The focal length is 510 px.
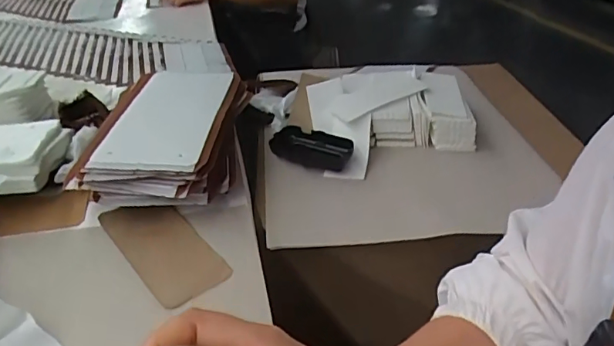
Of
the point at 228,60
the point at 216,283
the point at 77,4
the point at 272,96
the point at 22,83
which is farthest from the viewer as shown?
the point at 77,4

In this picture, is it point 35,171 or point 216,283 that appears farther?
point 35,171

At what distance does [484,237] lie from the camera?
553mm

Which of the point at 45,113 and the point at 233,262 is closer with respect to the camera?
the point at 233,262

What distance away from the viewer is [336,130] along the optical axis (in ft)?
2.188

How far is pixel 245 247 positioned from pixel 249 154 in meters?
0.212

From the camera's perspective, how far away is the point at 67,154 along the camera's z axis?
2.029 ft

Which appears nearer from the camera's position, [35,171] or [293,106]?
[35,171]

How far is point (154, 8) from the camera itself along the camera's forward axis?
1268 millimetres

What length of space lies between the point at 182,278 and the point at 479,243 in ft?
1.044

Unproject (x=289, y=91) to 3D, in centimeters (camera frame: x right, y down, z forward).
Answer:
(-2.9, -13.4, 83.5)

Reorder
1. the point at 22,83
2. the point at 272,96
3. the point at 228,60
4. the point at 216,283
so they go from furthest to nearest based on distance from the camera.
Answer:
the point at 228,60, the point at 272,96, the point at 22,83, the point at 216,283

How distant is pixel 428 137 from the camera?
69.7 cm

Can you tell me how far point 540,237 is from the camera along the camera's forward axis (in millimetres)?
383

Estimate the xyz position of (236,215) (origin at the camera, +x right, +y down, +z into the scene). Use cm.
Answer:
(-7.6, 4.5, 54.8)

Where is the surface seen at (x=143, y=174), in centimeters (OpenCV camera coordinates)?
(-16.5, 0.2, 51.2)

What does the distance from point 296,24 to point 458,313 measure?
1.495 metres

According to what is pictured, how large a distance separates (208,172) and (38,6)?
1001mm

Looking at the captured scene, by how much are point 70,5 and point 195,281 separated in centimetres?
99.7

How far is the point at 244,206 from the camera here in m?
0.558

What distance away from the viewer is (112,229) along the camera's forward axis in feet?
1.694

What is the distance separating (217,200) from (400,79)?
0.378 meters

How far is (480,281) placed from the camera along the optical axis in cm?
39.3
